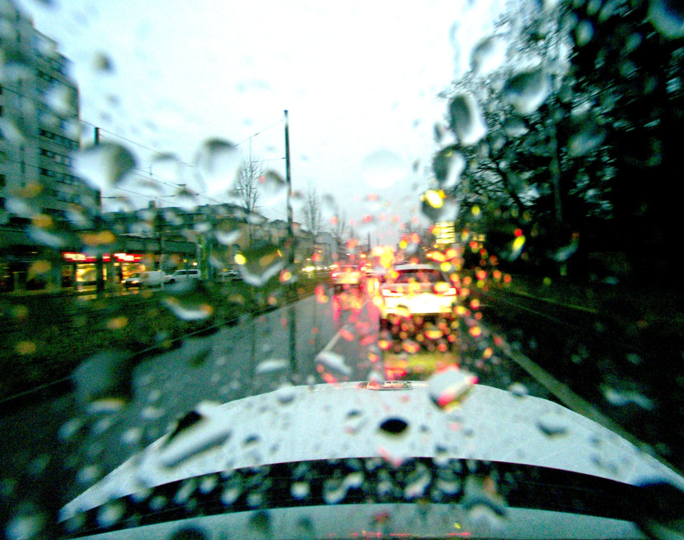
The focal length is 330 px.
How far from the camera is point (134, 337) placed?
7.28 metres

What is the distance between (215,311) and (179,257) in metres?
55.7

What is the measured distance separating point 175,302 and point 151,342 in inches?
364

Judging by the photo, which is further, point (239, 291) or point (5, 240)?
point (5, 240)

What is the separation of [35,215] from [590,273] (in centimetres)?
6156

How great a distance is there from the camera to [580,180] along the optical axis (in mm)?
10535

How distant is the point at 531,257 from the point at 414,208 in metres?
20.1

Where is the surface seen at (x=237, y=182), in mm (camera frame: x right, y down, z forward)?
(-4090, -3477, 13774)

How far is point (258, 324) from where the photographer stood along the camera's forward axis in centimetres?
910

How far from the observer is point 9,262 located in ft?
120

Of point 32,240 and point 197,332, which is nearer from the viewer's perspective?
point 197,332

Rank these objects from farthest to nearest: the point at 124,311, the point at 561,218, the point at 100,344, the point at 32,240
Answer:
the point at 32,240 > the point at 124,311 > the point at 561,218 > the point at 100,344

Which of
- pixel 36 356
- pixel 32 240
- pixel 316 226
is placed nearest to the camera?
pixel 36 356

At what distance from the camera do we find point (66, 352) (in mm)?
6448

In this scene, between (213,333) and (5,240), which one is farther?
(5,240)

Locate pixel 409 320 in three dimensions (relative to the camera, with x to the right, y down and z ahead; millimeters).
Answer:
(1495, 1073, 7047)

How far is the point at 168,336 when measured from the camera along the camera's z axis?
24.0 feet

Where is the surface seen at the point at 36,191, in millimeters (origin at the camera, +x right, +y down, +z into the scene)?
(-39570, -10309, 48318)

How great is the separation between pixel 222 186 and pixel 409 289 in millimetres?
9650

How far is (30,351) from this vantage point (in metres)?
6.75

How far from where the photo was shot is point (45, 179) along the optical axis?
51.9m

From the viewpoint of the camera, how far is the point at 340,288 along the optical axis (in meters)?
19.5

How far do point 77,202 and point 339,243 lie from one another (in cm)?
4765
